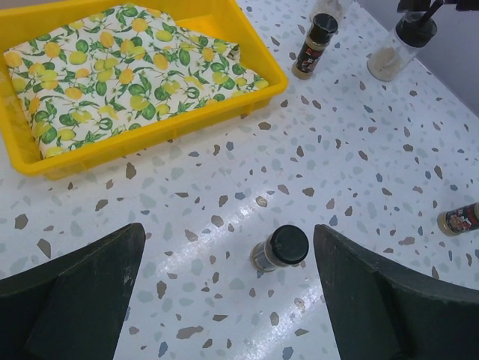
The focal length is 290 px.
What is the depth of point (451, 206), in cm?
49.1
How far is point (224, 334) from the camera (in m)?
0.350
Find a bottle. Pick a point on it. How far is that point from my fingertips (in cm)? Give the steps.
Where the fingertips would meet: pixel (228, 230), depth ≈ 14.8 cm
Bottle: pixel (323, 29), depth ≈ 43.6 cm
Ahead = object depth − fingertip depth = 43.6 − 14.8 = 28.8 cm
Right of the fingertips ≈ 12.8 cm
Down from the fingertips ≈ -25.4 cm
Straight-line distance = √(ahead² + right² + down²) = √(28.8² + 12.8² + (-25.4)²) = 40.5 cm
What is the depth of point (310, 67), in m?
0.507
